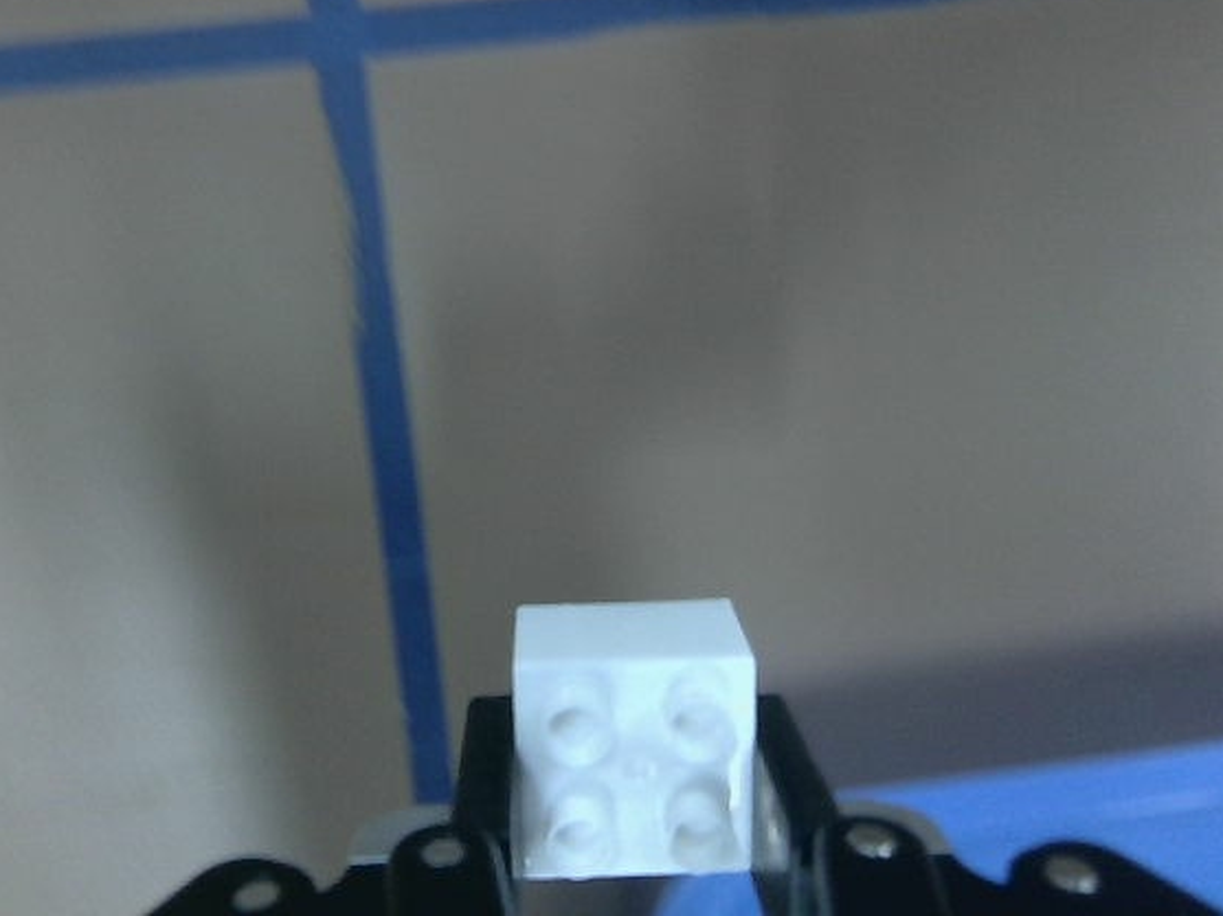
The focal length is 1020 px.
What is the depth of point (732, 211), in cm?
21.6
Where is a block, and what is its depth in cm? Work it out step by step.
Pixel: (635, 690)
Edge pixels: (632, 603), (636, 876)
Size in pixels = sqrt((636 - 632)^2 + (876 - 603)^2) = 273 px
Physical size ≈ 3.7 cm
Distance = focal length * physical size / size in pixels = 1020 * 3.7 / 273 = 13.8 cm
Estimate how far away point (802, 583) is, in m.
0.235
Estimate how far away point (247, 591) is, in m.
0.226
